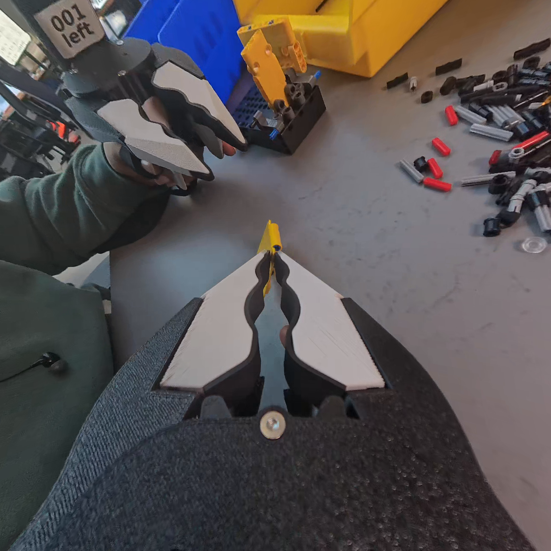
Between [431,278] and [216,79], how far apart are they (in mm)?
368

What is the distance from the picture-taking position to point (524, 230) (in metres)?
0.121

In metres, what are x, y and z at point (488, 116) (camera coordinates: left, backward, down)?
(-0.136, -0.147, -0.102)

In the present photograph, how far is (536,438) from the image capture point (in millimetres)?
95

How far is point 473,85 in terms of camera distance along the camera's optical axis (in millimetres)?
158

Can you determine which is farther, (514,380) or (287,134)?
(287,134)

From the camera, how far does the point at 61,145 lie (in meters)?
3.136

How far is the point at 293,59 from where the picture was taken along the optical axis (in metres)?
0.205

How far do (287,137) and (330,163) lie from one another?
5.0 cm

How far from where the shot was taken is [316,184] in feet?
0.662

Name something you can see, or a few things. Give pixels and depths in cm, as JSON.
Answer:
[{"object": "grey table", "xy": [358, 238], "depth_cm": 16.6}]

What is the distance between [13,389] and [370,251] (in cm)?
28.9

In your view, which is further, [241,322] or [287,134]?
[287,134]

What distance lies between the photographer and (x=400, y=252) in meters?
0.148

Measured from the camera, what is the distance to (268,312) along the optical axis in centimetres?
18.0

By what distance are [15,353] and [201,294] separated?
158mm

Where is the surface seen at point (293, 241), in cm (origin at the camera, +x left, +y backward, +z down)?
(-1.5, -19.2, -2.8)

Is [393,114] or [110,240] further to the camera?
[110,240]
